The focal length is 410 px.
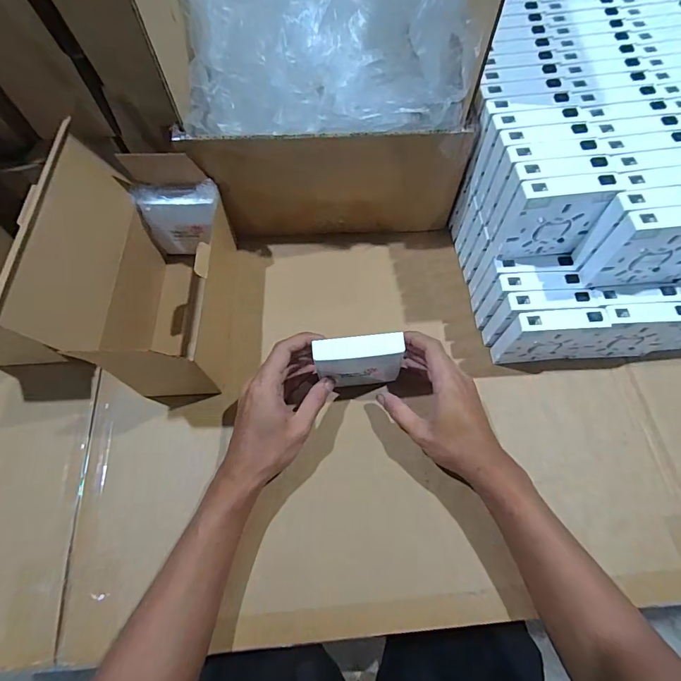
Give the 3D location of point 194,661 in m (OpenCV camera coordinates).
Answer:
(-0.114, 0.252, 0.321)

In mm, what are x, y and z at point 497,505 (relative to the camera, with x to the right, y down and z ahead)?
(136, 143, 355)

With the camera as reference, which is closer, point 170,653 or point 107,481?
point 170,653

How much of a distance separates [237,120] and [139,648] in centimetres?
47.2

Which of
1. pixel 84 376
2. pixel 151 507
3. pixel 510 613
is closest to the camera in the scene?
pixel 510 613

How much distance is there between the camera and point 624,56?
416mm

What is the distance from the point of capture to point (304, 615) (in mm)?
378

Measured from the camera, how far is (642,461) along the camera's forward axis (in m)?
0.418

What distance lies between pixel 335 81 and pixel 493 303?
0.270 metres

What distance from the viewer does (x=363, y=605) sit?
386mm

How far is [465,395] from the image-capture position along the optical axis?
37.9 centimetres

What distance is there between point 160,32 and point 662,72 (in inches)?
18.94

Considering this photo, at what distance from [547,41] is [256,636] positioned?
64.6 cm

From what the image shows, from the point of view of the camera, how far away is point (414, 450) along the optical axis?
422mm

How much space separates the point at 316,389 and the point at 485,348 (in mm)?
203

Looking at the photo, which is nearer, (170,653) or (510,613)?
(170,653)

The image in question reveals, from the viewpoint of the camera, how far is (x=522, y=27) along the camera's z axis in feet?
1.440

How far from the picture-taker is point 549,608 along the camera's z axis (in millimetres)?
324

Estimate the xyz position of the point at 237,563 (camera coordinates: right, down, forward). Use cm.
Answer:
(-9.5, 20.4, 37.5)

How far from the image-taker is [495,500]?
1.164 ft

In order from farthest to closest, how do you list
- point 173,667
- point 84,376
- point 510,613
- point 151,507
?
point 84,376 > point 151,507 > point 510,613 > point 173,667

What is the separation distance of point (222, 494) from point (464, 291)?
350mm
